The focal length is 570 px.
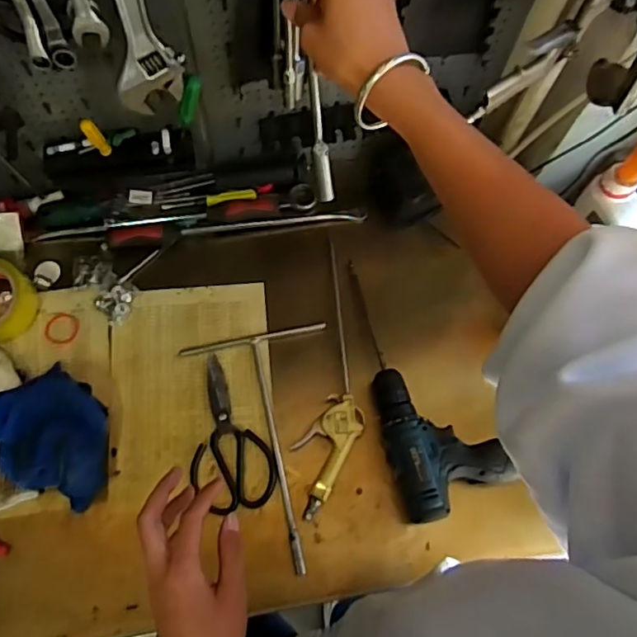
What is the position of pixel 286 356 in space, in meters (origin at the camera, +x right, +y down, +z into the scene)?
(-0.044, 0.051, 0.758)

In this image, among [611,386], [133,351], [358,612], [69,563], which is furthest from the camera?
[133,351]

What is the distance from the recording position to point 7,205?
2.560 ft

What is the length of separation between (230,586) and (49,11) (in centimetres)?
51.9

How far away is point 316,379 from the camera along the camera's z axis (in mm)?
747

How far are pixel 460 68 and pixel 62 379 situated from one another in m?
0.656

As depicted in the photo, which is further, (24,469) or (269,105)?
(269,105)

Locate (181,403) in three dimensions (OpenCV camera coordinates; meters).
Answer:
(-0.178, 0.111, 0.725)

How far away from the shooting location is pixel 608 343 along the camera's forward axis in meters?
0.320

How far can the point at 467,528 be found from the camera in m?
0.682

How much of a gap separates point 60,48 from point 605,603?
0.611 meters

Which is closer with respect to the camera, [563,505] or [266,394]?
[563,505]

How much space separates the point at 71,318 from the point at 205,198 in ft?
0.826

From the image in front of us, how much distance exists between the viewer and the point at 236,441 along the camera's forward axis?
0.709m

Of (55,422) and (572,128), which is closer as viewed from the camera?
(55,422)

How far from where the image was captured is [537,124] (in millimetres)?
793

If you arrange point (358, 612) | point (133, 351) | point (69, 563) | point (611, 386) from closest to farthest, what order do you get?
point (611, 386), point (358, 612), point (69, 563), point (133, 351)

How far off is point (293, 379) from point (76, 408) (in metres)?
0.270

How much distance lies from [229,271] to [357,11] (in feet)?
1.446

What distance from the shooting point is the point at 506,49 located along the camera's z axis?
72.5cm

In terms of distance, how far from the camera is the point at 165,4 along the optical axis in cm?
58.9

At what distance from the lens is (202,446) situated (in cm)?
70.3

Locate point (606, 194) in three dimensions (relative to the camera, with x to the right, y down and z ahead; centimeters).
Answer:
(34.3, -14.7, 70.0)
